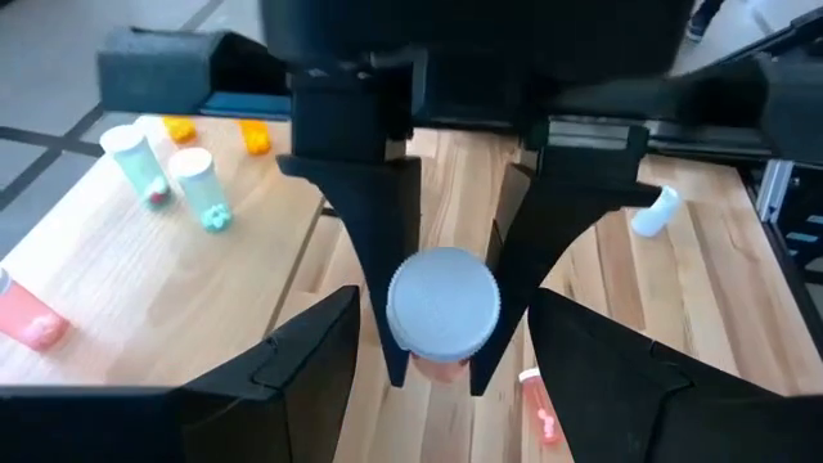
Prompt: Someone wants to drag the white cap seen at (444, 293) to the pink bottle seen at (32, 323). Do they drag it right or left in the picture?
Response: left

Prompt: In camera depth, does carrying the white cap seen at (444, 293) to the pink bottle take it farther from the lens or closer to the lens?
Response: farther

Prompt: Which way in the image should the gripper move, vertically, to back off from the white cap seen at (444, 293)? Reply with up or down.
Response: down

